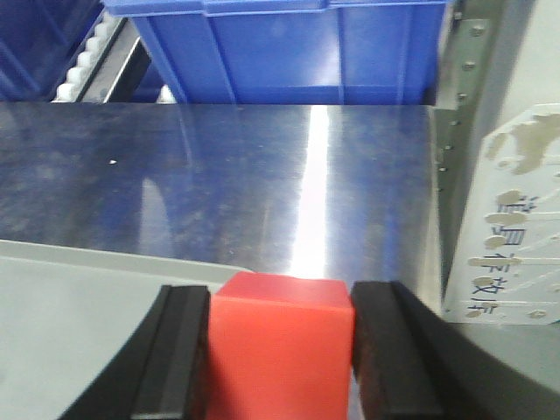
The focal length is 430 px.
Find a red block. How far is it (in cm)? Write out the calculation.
Pixel: (280, 346)
Edges: (208, 344), (351, 354)
Span in pixels = √((351 - 208)² + (354 - 344)²) = 143 px
Real span ≈ 3.2 cm
Distance from the camera = focal length · real span / span in pixels = 430 · 3.2 / 143 = 9.6 cm
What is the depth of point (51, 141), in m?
0.542
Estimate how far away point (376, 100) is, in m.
0.484
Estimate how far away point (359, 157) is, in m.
0.441
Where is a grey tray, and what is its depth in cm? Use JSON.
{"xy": [79, 280], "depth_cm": 39.6}
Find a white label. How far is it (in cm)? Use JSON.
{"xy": [516, 219], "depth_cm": 83.6}
